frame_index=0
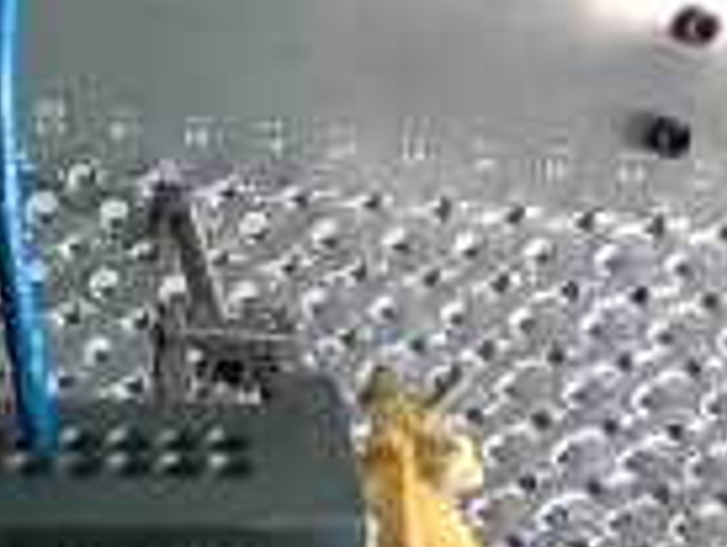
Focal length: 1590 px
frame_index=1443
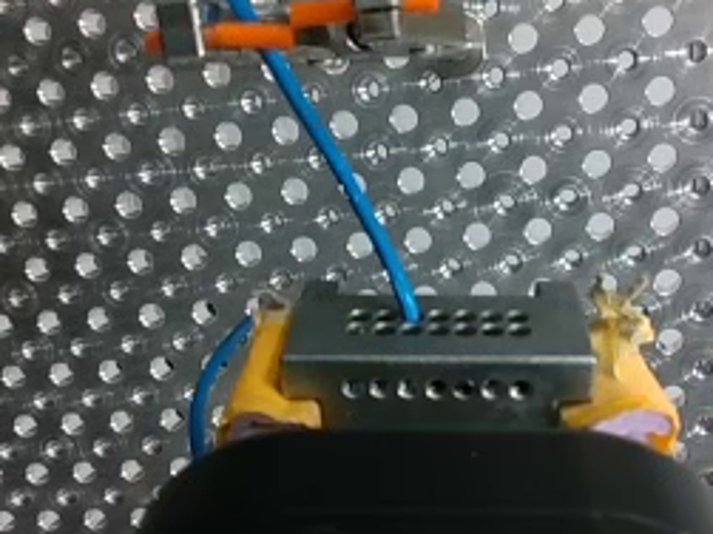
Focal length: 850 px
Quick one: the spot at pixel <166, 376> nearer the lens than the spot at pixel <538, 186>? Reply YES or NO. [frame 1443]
NO
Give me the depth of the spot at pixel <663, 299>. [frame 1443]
295 mm
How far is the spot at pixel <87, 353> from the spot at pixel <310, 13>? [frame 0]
113 mm
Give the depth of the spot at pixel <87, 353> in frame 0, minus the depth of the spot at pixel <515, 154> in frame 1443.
158 mm
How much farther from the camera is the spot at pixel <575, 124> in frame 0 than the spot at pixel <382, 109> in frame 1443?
154 mm
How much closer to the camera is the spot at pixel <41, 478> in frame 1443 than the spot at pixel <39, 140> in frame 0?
61 mm
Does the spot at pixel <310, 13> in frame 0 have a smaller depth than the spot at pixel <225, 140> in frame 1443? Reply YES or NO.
NO
